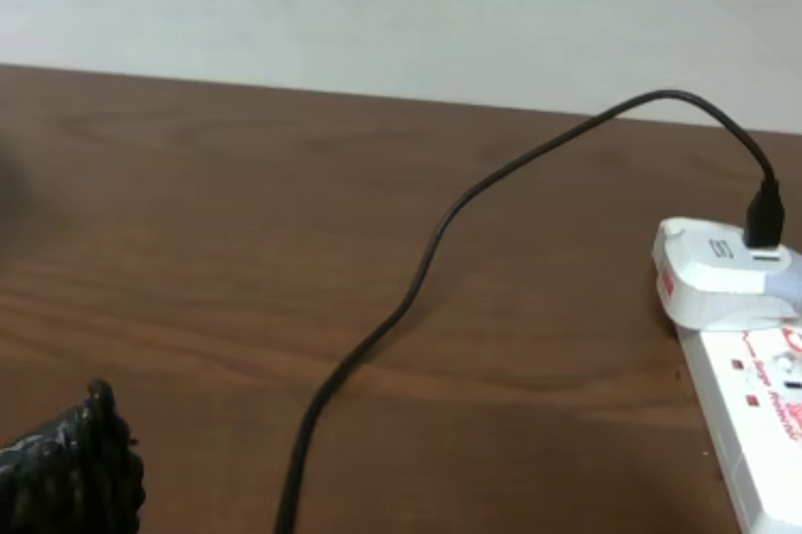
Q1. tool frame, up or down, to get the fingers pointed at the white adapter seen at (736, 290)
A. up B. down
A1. B.

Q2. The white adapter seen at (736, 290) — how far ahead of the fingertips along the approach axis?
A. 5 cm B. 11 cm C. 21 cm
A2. C.

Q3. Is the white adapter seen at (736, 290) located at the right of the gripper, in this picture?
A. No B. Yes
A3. B.

